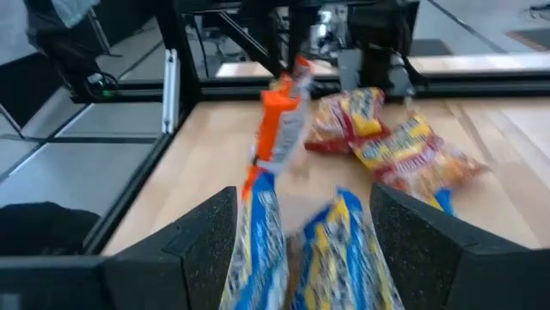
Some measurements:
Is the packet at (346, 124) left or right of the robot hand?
The packet at (346, 124) is positioned to the gripper's right.
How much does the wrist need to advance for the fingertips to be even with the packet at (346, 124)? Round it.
In the pointing direction, the distance still to close between the jaws and the packet at (346, 124) is 29 cm.
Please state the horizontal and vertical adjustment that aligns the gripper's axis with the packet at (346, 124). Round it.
The alignment correction needed for the packet at (346, 124) in gripper coordinates is 9 cm right and 4 cm down.
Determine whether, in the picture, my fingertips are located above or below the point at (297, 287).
The fingertips appear above the point at (297, 287) in the picture.
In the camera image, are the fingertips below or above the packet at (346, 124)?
In the camera image, the fingertips are below the packet at (346, 124).
